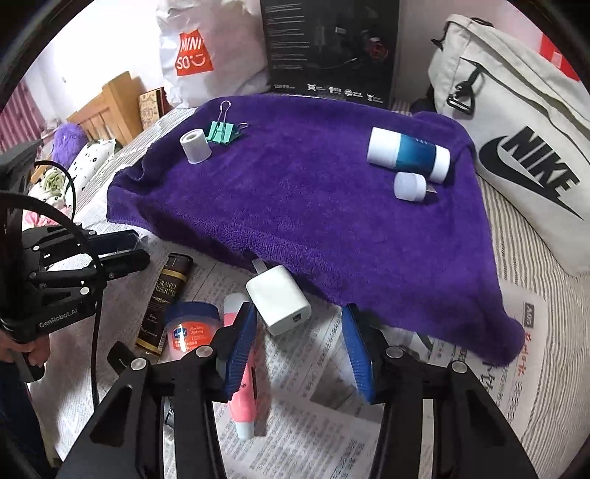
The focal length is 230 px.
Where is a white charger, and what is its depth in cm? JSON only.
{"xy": [281, 305], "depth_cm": 11.1}
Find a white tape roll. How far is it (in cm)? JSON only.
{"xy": [195, 145], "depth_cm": 20.4}
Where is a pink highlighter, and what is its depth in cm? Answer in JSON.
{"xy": [242, 405], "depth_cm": 9.7}
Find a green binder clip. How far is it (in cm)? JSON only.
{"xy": [222, 132], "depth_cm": 22.9}
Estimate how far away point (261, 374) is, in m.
0.115
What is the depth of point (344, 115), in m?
0.222
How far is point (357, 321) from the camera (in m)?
0.099
